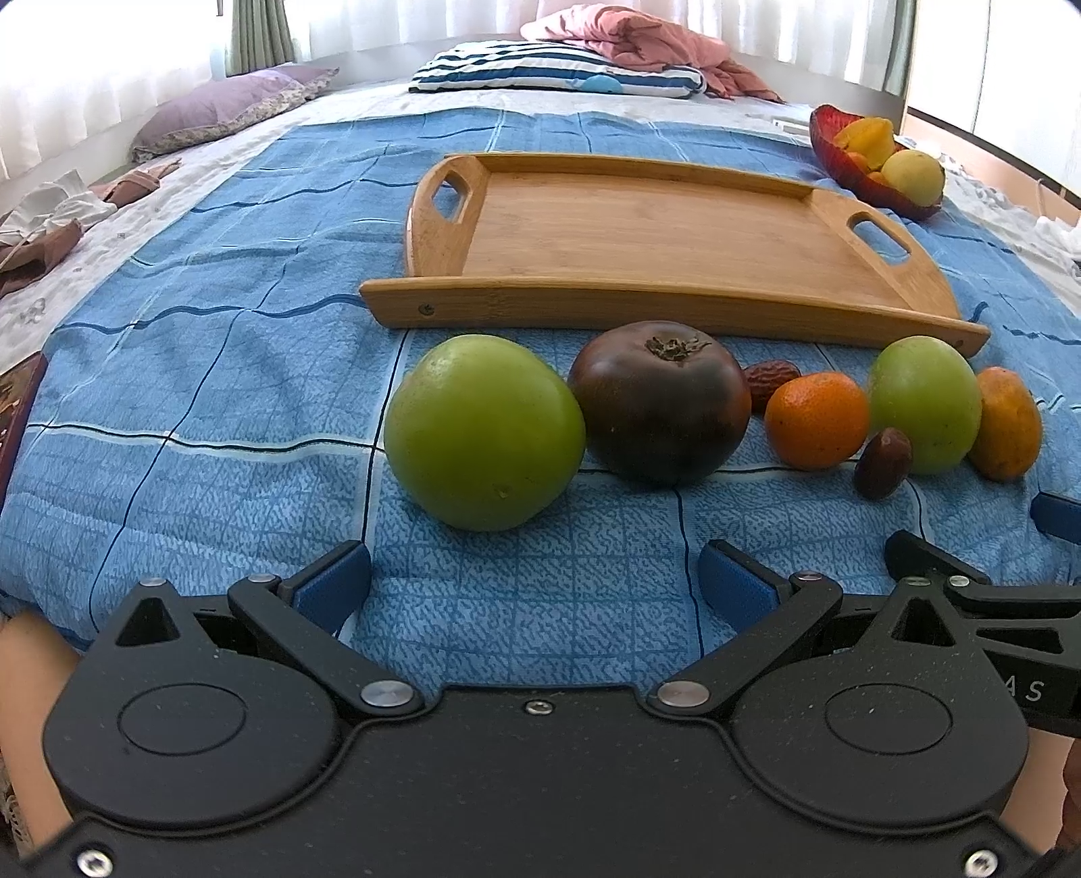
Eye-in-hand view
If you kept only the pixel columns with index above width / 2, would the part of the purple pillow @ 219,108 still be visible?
No
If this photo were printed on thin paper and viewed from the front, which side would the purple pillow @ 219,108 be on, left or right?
Left
